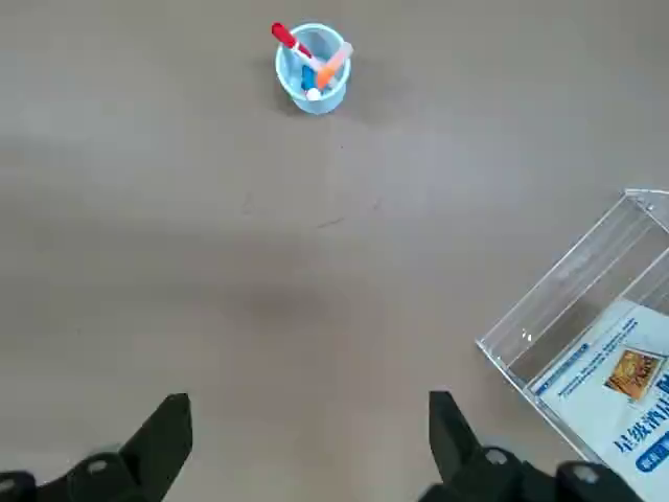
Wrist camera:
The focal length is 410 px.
[INFO] range pixel (446,113) to pixel (598,96) (meters): 0.213
[INFO] which farther pixel (620,438) or pixel (448,133): pixel (448,133)
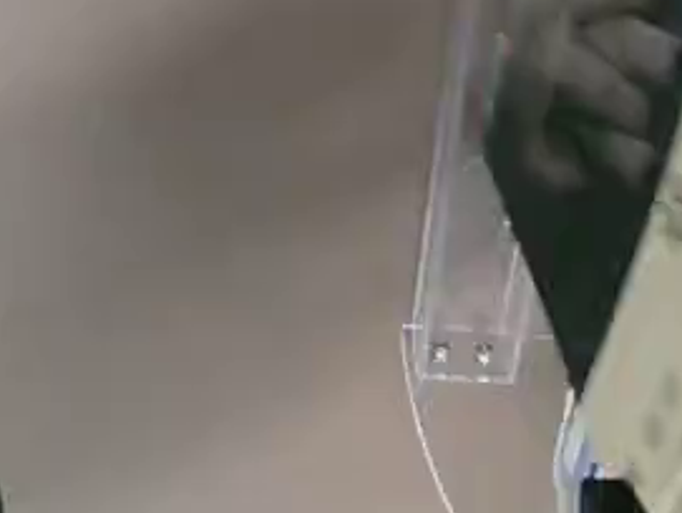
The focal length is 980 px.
[INFO] range pixel (177,380) to pixel (562,418) (meters): 0.184
[INFO] which farther pixel (66,280) or pixel (464,28): pixel (66,280)
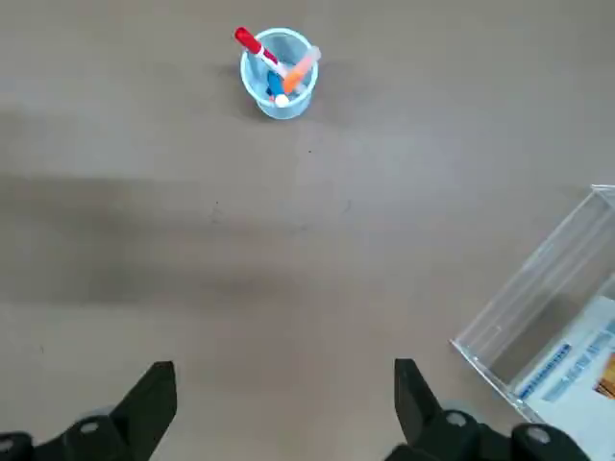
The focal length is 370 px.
[INFO] range pixel (183,361) to pixel (307,165) (meters): 0.358
